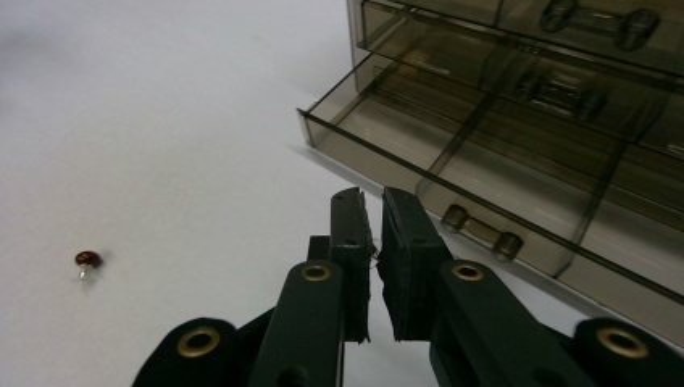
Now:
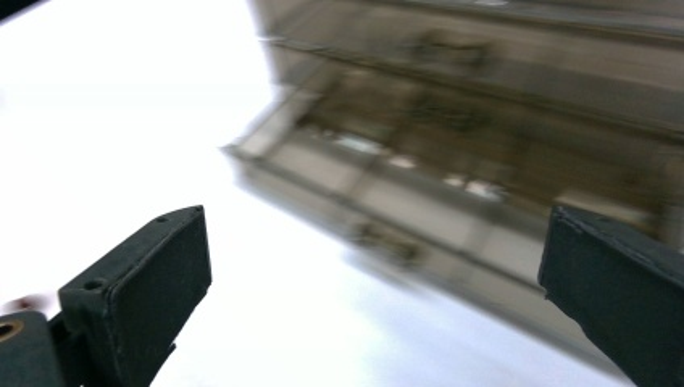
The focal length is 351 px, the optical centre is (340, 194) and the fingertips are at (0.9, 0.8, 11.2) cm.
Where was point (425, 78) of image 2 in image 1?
[547, 48]
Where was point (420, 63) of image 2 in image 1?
[545, 31]
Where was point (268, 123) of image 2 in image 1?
[337, 89]
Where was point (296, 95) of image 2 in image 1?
[365, 63]
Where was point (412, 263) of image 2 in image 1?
[508, 252]
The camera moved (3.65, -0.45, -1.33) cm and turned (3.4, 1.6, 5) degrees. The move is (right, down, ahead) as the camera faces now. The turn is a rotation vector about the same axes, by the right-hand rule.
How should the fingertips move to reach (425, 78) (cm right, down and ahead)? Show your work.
Same point in image 1: (547, 48)
Lens distortion: small
Without the rotation = (547, 48) rotated by (-3.4, -1.6, -5) degrees = (517, 58)
Parallax in x = 517 − 425 = 92 px
Pixels from centre = 517 − 340 = 177 px
Depth = (focal length × move right − pixels from centre × move ahead) / parallax = (351 × 3.65 − 177 × (-1.33)) / 92 = (1281.15 − (-235.41)) / 92 = 1516.56 / 92 = 16.5 cm
Right of the camera = (x − centre x) × depth / focal length = (425 − 340) × 16.5 / 351 = 4.0 cm
Down from the camera = (y − centre y) × depth / focal length = (78 − 194) × 16.5 / 351 = -5.5 cm
From the fingertips = (right, down, depth) − fingertips = (4.0, -5.5, 16.5) − (0.9, 0.8, 11.2) = (3.1, -6.3, 5.3) cm
Would closing now pinch that exact spot? no
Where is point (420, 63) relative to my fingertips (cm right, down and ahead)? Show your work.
Same point in image 1: (545, 31)
Lens distortion: small
Without the rotation = (545, 31) rotated by (-3.4, -1.6, -5) degrees = (514, 42)
Parallax in x = 514 − 420 = 94 px
Pixels from centre = 514 − 340 = 174 px
Depth = (focal length × move right − pixels from centre × move ahead) / parallax = (351 × 3.65 − 174 × (-1.33)) / 94 = (1281.15 − (-231.42)) / 94 = 1512.57 / 94 = 16.1 cm
Right of the camera = (x − centre x) × depth / focal length = (420 − 340) × 16.1 / 351 = 3.7 cm
Down from the camera = (y − centre y) × depth / focal length = (63 − 194) × 16.1 / 351 = -6.0 cm
From the fingertips = (right, down, depth) − fingertips = (3.7, -6.0, 16.1) − (0.9, 0.8, 11.2) = (2.8, -6.8, 4.9) cm
Would closing now pinch that exact spot? no
